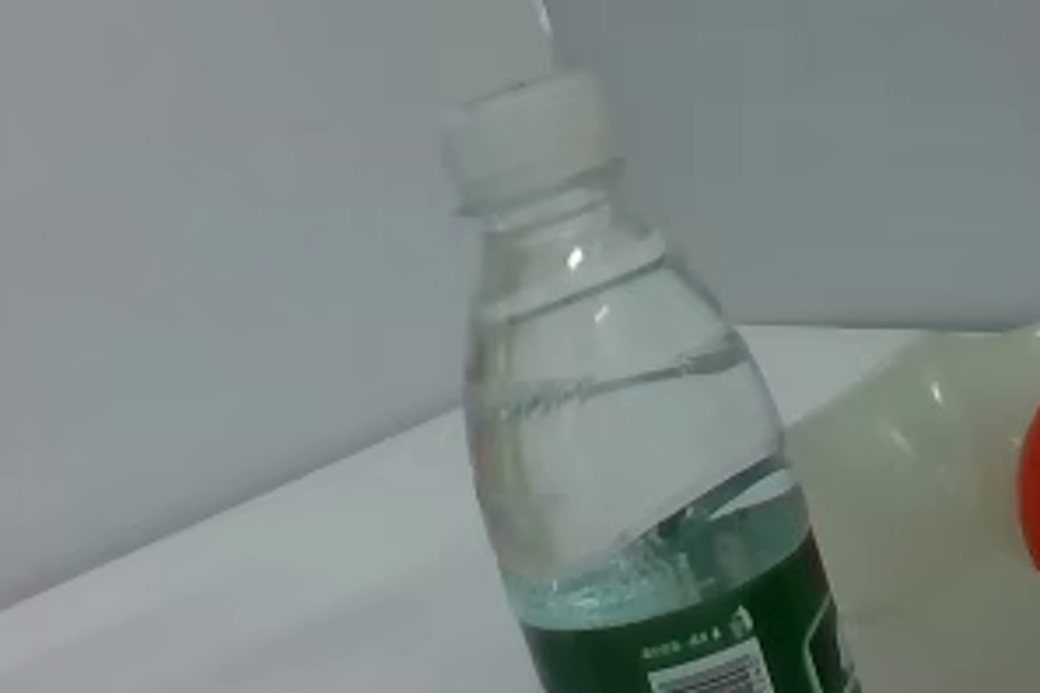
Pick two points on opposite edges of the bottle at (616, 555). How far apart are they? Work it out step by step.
True span ≈ 5.7 cm
Edge pixels: (511, 589), (801, 498)
Apparent span = √((801 - 511)² + (589 - 498)²) = 304 px
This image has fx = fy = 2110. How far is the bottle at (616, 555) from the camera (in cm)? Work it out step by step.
Depth = focal length · true span / apparent span = 2110 · 5.7 / 304 = 39.6 cm
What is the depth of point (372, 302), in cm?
96.4
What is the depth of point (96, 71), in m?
0.90
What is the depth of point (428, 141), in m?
0.98
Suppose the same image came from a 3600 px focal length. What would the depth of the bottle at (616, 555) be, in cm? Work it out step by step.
Depth = focal length · true span / apparent span = 3600 · 5.7 / 304 = 67.5 cm
